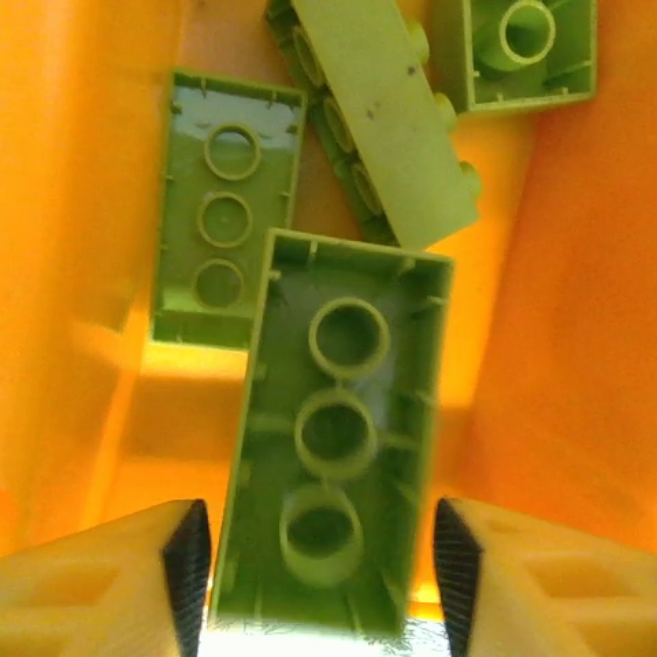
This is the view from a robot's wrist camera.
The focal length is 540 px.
Input: Figure out the three-component gripper-frame offset to the yellow-orange bin at pixel (608,342). [millimeters]
Output: right: 61, up: 21 and forward: 30
Input: How far across, left or right, is the green brick at pixel (336,426) from the jaws in millimeters?
Output: right: 3
Input: How much farther forward along the gripper's pointing direction is the green brick at pixel (336,426) than the fingertips in millimeters? Number only.
Output: 20
